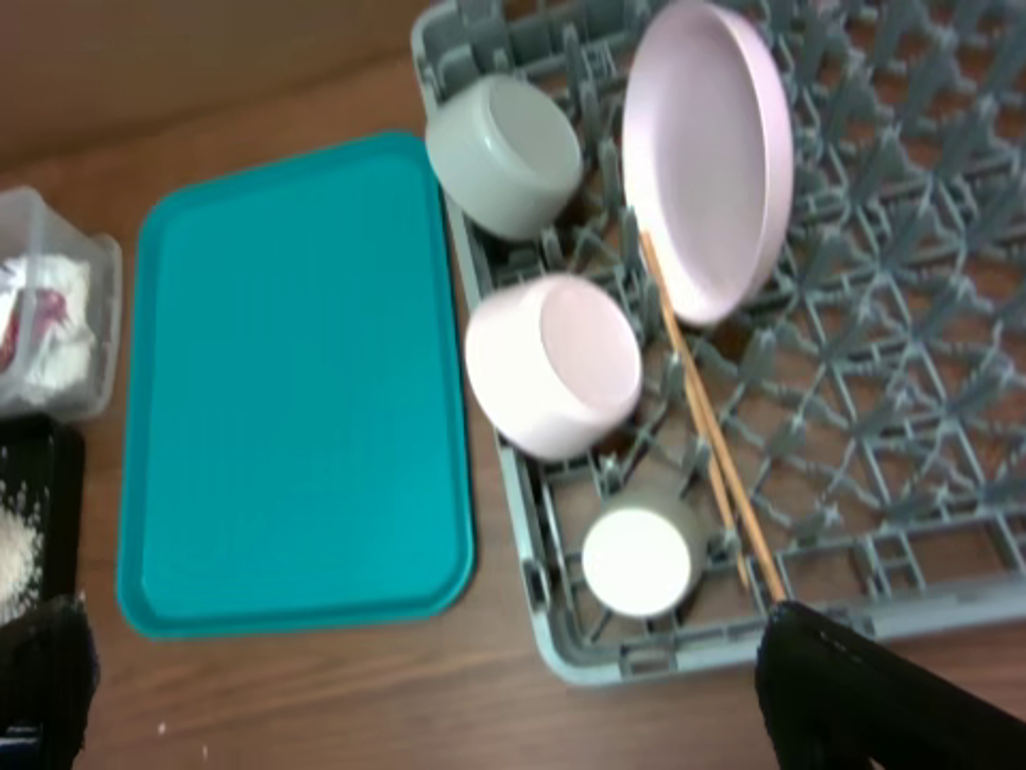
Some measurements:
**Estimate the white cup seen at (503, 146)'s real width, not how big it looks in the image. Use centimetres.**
~10.4 centimetres.

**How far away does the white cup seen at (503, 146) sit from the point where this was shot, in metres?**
~0.446 metres.

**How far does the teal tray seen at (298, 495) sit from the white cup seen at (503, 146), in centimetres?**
~30.6 centimetres.

